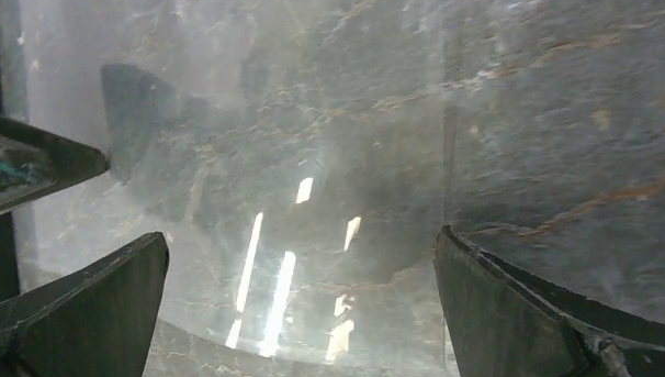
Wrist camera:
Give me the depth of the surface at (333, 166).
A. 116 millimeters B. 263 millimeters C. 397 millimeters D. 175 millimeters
D.
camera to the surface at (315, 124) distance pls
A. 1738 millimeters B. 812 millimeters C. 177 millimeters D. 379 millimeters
C.
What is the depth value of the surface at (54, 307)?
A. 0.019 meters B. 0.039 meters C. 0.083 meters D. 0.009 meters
C.
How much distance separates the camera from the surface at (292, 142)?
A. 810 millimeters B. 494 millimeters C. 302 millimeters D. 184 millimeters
D.
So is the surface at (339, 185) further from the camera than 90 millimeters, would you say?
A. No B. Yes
B.
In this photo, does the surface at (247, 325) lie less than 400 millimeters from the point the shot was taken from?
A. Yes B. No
A.
